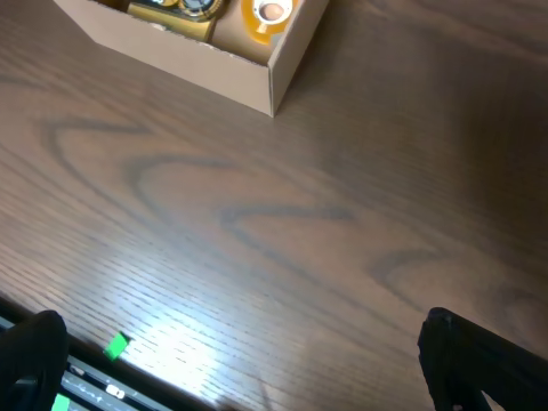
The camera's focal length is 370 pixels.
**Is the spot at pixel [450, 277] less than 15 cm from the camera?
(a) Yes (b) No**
b

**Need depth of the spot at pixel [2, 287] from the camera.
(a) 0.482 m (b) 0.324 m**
b

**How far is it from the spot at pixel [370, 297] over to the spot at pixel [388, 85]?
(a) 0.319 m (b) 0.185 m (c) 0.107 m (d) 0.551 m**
b

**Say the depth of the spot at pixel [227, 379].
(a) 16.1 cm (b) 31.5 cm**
b

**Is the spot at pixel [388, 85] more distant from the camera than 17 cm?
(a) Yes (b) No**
a

